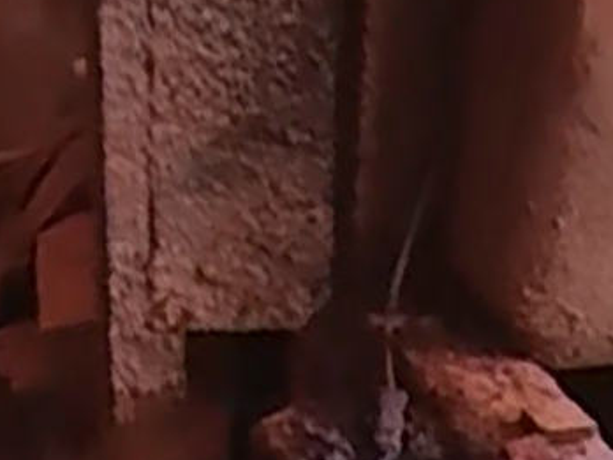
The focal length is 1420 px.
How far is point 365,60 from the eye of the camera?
0.75m

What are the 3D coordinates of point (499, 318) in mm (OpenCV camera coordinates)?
(102, 46, 746)

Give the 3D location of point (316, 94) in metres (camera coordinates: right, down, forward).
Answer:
(0.005, -0.070, 0.730)

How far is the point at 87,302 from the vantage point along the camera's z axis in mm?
1004

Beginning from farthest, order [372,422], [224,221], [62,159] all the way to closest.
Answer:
[62,159] → [224,221] → [372,422]

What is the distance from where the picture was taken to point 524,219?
71.6cm

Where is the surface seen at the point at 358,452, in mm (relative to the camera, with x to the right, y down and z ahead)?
(25, 107, 681)

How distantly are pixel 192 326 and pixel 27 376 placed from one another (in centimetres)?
39.7

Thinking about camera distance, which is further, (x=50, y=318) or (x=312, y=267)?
(x=50, y=318)

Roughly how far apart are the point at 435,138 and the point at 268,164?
4.00 inches

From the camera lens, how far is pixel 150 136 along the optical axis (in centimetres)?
74.0

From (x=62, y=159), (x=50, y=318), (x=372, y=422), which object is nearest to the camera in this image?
(x=372, y=422)

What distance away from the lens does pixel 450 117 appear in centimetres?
78.3

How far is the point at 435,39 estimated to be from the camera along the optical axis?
2.501 ft

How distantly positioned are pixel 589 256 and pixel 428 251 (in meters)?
0.11

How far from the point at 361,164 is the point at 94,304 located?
1.011ft

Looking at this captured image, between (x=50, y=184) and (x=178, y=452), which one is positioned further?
(x=50, y=184)

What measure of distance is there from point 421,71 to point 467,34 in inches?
1.27

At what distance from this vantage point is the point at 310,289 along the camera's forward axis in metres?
0.77

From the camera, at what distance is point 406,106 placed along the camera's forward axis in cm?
77.0

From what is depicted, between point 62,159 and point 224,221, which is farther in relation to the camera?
point 62,159

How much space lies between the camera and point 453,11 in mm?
759

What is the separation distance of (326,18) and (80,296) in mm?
362
